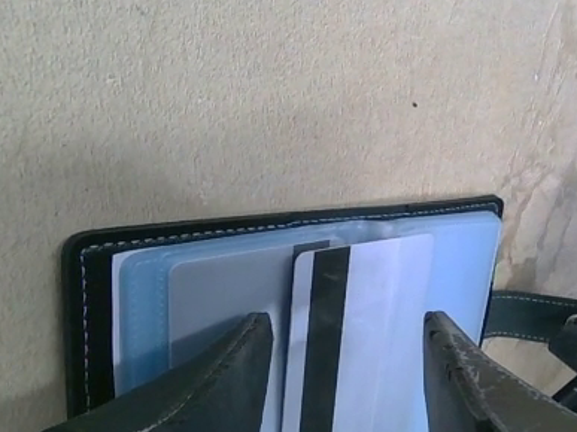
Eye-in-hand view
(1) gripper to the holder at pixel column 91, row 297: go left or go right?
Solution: left
